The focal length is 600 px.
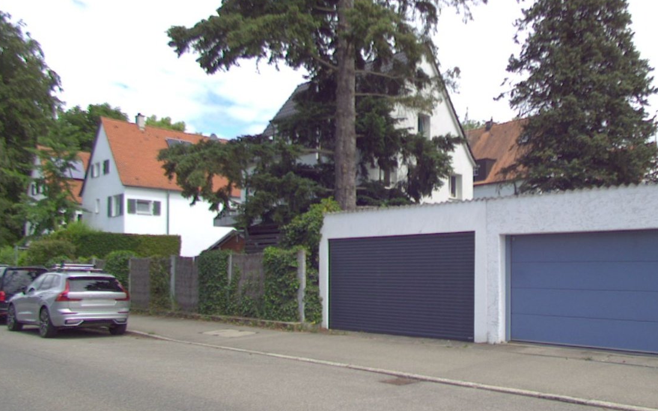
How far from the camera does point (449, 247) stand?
13.0m

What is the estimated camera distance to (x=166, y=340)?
52.4ft

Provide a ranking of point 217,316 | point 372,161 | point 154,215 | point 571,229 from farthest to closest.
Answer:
point 154,215 > point 372,161 > point 217,316 > point 571,229

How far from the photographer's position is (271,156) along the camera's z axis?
65.9 feet

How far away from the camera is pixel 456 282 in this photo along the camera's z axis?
41.9 feet

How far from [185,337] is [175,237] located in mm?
27426

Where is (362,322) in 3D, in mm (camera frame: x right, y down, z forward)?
(852, 2849, 14840)

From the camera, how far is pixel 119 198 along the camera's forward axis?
41495 millimetres

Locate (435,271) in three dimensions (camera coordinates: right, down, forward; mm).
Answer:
(2401, 1439, 13172)

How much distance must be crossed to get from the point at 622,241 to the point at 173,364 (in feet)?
28.4

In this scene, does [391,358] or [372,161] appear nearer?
[391,358]

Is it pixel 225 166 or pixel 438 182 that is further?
pixel 438 182

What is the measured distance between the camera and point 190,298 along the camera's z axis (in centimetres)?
2026

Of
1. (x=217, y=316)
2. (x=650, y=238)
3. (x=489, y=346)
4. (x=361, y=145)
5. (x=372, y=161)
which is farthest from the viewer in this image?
(x=372, y=161)

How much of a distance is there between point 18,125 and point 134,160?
19971 mm

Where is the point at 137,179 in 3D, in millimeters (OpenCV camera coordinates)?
(-12500, -1578, 42433)

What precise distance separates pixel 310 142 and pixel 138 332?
8.34 meters

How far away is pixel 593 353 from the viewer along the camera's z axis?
10.5 metres

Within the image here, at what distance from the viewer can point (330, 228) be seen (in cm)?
1591

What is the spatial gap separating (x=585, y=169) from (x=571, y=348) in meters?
10.0

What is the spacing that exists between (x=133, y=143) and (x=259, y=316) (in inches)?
1213

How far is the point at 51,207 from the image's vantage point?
146ft

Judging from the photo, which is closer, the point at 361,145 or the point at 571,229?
the point at 571,229
